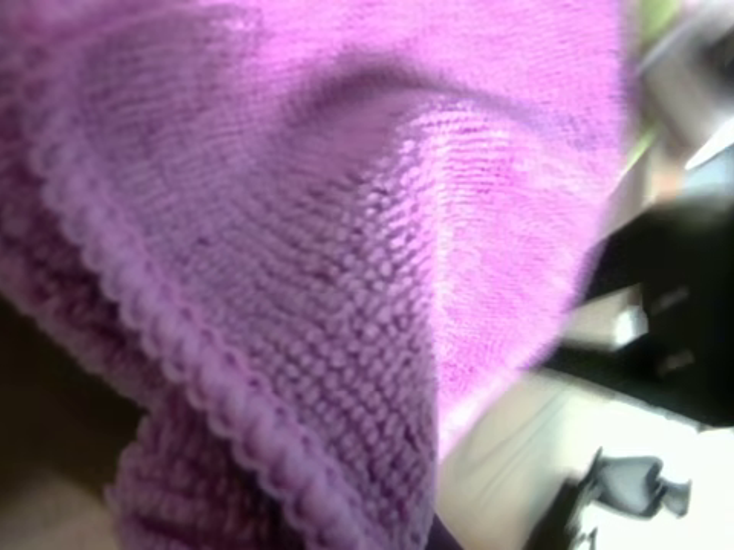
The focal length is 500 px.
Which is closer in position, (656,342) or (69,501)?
(69,501)

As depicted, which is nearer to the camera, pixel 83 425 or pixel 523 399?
pixel 83 425

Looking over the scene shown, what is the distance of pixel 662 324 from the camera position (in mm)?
160

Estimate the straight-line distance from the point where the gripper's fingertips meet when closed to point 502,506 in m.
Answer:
0.31

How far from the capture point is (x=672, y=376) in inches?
6.33

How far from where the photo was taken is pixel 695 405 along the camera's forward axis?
6.22 inches

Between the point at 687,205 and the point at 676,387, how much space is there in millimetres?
57

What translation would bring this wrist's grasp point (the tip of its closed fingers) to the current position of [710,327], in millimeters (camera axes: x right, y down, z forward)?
(108, -18, 57)

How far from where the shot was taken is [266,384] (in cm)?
6.2

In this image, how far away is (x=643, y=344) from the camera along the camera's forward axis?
0.555 ft

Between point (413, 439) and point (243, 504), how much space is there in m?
0.03

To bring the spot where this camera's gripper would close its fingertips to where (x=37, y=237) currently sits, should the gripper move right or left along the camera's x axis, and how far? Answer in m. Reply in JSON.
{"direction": "left", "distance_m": 0.031}

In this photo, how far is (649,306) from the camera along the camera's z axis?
0.16 meters

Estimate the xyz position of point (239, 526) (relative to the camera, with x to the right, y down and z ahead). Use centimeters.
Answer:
(-1.6, 3.1, 6.0)

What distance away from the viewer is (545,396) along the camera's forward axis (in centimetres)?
43.2

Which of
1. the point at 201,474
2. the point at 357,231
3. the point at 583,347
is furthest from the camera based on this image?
the point at 583,347

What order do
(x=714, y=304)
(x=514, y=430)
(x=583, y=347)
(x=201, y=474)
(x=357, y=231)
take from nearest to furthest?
(x=201, y=474)
(x=357, y=231)
(x=714, y=304)
(x=583, y=347)
(x=514, y=430)

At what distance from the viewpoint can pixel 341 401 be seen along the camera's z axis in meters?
0.07

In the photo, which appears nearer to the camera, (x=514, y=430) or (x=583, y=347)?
(x=583, y=347)

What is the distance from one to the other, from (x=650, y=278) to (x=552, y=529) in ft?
1.30

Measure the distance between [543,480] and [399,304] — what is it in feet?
1.51

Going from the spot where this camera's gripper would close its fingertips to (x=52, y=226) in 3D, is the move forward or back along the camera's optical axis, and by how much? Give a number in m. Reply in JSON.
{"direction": "back", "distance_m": 0.040}

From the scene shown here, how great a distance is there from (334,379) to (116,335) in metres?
0.03

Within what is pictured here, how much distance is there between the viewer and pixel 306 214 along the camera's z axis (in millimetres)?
78

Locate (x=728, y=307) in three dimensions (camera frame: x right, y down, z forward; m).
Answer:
(0.104, 0.010, 0.149)

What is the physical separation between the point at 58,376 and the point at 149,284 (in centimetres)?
4.0

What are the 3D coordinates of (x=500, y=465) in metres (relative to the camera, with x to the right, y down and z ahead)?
(0.089, 0.128, 0.339)
